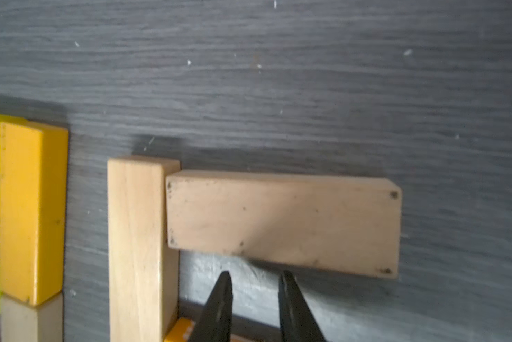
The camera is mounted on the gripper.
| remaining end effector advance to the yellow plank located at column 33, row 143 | 4 cm |
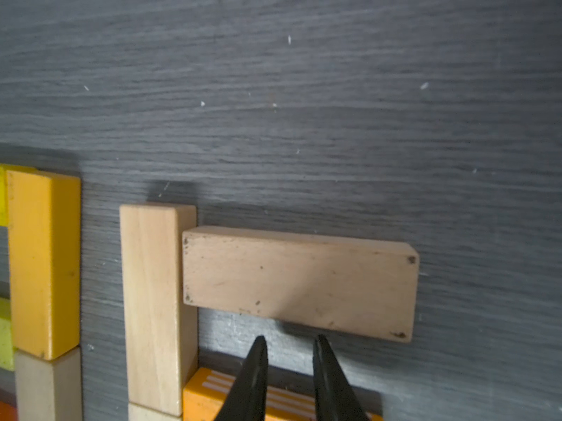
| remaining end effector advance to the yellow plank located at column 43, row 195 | 4 cm |
